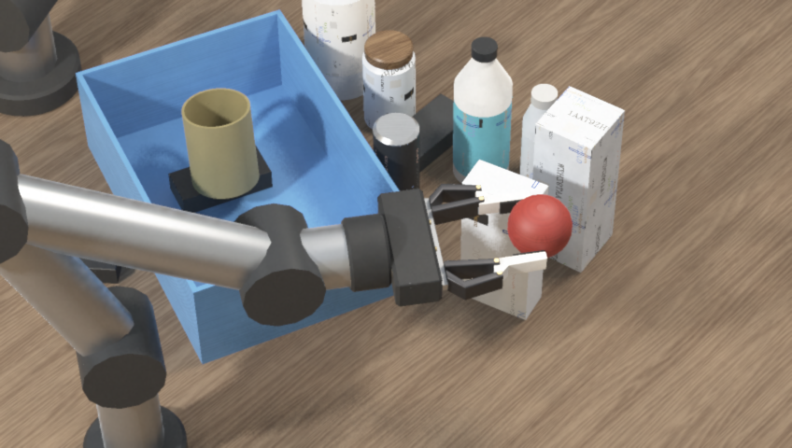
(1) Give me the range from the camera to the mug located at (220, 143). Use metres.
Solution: 2.28
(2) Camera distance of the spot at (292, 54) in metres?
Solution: 2.43
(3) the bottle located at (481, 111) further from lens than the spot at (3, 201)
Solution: Yep
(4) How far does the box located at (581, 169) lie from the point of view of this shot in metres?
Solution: 2.19
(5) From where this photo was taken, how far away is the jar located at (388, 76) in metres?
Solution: 2.38
